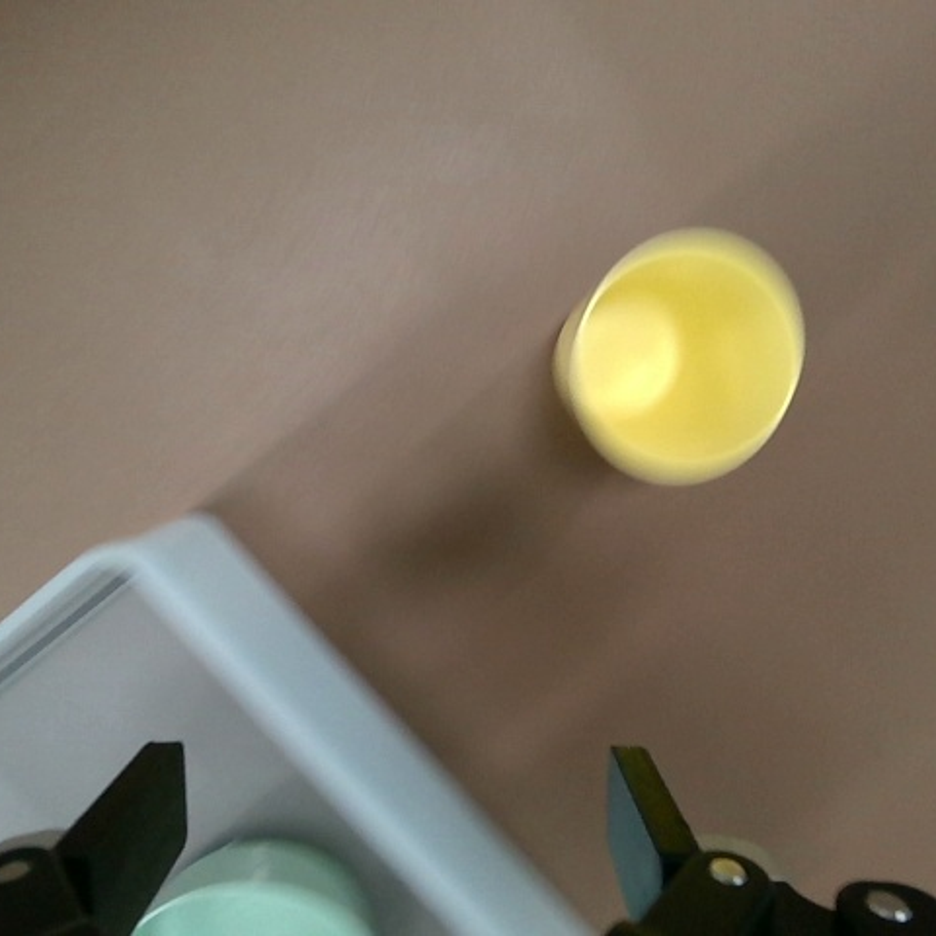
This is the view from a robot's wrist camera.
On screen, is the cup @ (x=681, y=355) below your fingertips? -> no
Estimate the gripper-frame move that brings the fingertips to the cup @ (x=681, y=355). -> 4.3 inches right; 3.9 inches up; 6.5 inches forward
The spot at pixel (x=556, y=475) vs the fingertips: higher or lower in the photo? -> higher
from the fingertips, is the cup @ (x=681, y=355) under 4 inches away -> no
